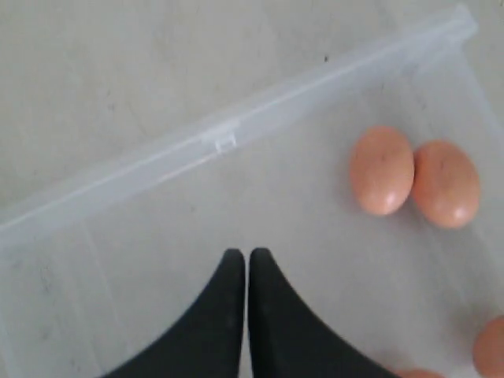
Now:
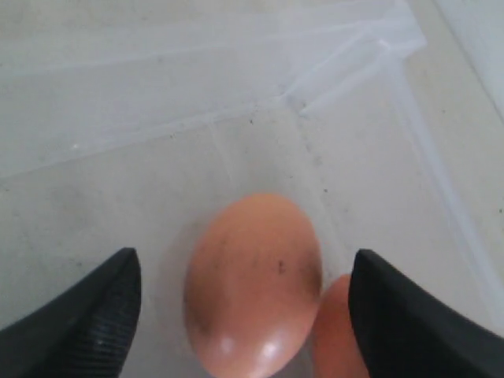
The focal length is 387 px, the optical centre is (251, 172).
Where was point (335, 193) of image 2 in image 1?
[438, 123]
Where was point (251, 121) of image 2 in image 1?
[382, 88]
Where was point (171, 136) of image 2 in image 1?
[338, 103]
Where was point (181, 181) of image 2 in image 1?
[346, 125]
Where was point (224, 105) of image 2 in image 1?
[365, 81]
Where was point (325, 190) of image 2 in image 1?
[432, 122]
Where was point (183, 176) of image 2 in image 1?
[347, 123]
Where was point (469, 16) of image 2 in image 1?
out of view
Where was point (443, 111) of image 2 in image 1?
out of view
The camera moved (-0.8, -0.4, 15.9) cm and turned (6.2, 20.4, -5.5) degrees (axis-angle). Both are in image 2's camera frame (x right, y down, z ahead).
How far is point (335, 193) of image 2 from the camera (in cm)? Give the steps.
Match in image 1: (438, 123)
Lens distortion: small
With the camera's turn undone = (438, 123) rotated by (-6.2, -20.4, 5.5) degrees = (288, 178)
Shift in x = 288 − 335 = -47 px
Pixels from centre = 288 − 251 = 37 px
Depth = (focal length × move right − pixels from centre × move ahead) / shift = (387 × (-0.8) − 37 × 15.9) / (-47) = (-309.6 − 588.3) / (-47) = -897.9 / (-47) = 19.1 cm
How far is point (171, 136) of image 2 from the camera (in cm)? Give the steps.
Match in image 1: (338, 103)
Lens distortion: small
With the camera's turn undone = (338, 103) rotated by (-6.2, -20.4, 5.5) degrees = (202, 149)
Shift in x = 202 − 171 = 31 px
Pixels from centre = 202 − 251 = -49 px
Depth = (focal length × move right − pixels from centre × move ahead) / shift = (387 × (-0.8) − (-49) × 15.9) / 31 = (-309.6 − (-779.1)) / 31 = 469.5 / 31 = 15.1 cm
